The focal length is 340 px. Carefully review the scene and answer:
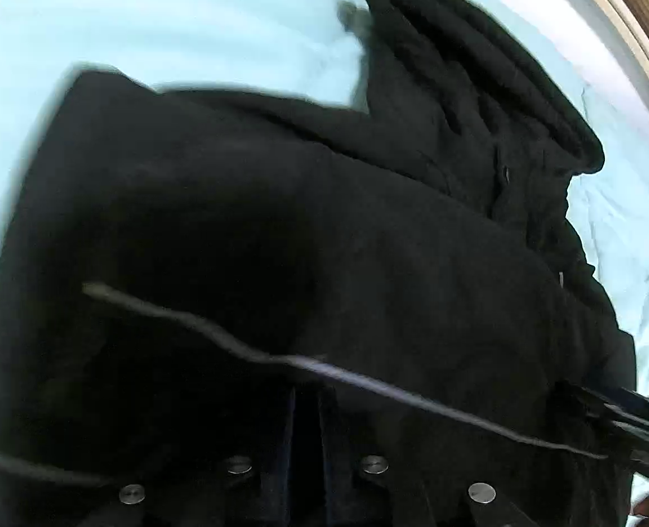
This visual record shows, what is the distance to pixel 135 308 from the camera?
3.52 inches

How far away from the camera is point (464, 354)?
0.15 metres

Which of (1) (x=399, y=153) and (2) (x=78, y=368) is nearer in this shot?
(2) (x=78, y=368)

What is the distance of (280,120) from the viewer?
0.14 meters

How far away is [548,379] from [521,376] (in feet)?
0.10

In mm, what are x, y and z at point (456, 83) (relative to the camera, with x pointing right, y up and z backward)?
(92, 128, -204)

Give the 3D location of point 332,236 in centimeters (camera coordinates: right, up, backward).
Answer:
(0.3, 1.0, -12.7)

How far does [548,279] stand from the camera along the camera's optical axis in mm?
185

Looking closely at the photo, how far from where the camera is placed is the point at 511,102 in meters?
0.26

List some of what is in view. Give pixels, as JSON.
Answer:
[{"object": "thin grey cord", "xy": [314, 362]}]

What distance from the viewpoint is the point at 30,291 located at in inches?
2.76

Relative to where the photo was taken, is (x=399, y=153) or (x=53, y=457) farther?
(x=399, y=153)

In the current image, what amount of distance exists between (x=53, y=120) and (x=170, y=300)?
3.47 inches

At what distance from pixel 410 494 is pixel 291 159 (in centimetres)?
11.6

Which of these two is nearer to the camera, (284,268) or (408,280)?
(284,268)

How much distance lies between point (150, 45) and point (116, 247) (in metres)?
0.13

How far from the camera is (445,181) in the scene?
0.562ft

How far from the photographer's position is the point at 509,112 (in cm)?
26.0
